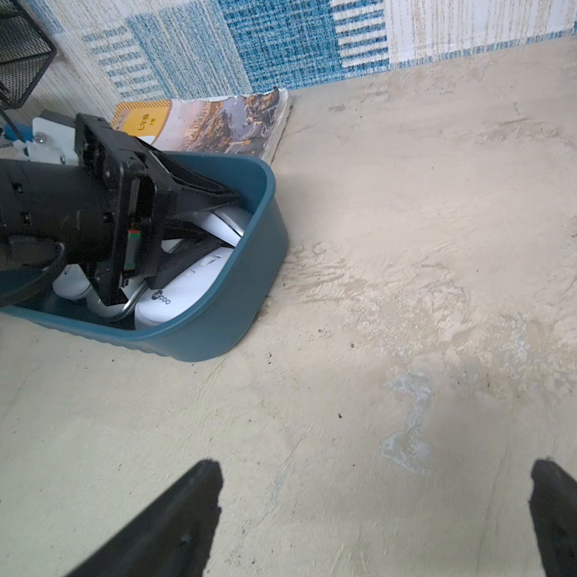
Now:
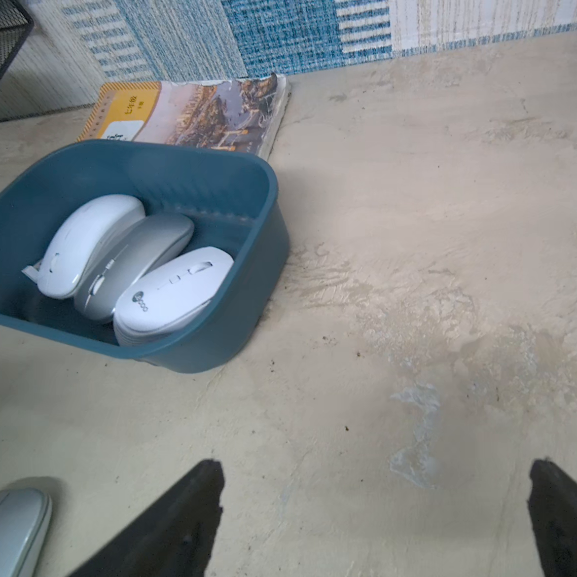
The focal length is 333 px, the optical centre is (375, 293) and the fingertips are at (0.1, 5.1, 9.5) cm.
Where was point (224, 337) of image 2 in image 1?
[223, 328]
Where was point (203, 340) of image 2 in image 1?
[204, 328]
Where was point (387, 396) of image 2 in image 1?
[380, 384]
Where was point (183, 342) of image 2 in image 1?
[183, 327]
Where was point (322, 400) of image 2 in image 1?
[316, 389]
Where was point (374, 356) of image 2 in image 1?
[367, 346]
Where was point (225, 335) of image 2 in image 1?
[224, 326]
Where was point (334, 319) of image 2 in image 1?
[329, 312]
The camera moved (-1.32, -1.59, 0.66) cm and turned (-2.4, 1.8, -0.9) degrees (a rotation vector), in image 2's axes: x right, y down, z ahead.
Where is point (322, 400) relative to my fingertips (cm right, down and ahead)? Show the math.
Same point in image 1: (316, 389)
Lens distortion: small
Without the rotation = (316, 389) rotated by (2.4, -1.8, 0.9) degrees = (304, 374)
Disparity in y = 374 − 400 = -26 px
Pixels from centre = 374 − 293 = 81 px
Depth = (focal length × move down − pixels from centre × move ahead) / disparity = (333 × (-1.59) − 81 × 0.66) / (-26) = (-529.47 − 53.46) / (-26) = -582.93 / (-26) = 22.4 cm
Right of the camera ≈ -3.6 cm
Down from the camera ≈ 6.7 cm
From the fingertips = (right, down, depth) − fingertips = (-3.6, 6.7, 22.4) − (0.1, 5.1, 9.5) = (-3.7, 1.6, 12.9) cm
If I closed now, would that point be between the fingertips? no
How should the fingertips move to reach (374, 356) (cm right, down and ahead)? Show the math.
Same point in image 1: (367, 346)
Lens distortion: small
Without the rotation = (367, 346) rotated by (2.4, -1.8, 0.9) degrees = (356, 332)
Disparity in y = 332 − 356 = -24 px
Pixels from centre = 332 − 293 = 39 px
Depth = (focal length × move down − pixels from centre × move ahead) / disparity = (333 × (-1.59) − 39 × 0.66) / (-24) = (-529.47 − 25.74) / (-24) = -555.21 / (-24) = 23.1 cm
Right of the camera ≈ -0.1 cm
Down from the camera ≈ 4.1 cm
From the fingertips = (right, down, depth) − fingertips = (-0.1, 4.1, 23.1) − (0.1, 5.1, 9.5) = (-0.2, -1.0, 13.6) cm
If I closed now, would that point be between the fingertips? no
